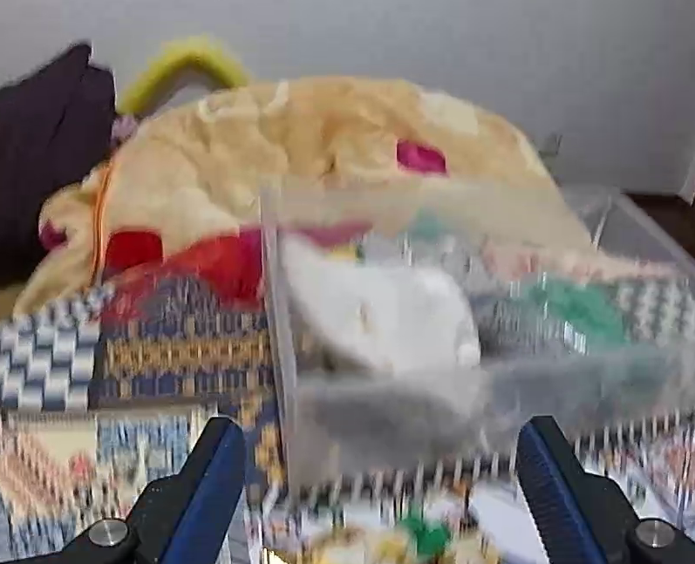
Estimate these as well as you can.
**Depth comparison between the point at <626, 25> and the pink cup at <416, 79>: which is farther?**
Not visible.

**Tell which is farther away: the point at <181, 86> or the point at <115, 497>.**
point at <181, 86>

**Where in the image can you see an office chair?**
Not in this picture.

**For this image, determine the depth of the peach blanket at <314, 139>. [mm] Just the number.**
799

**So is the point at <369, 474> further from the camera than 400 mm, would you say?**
Nope.

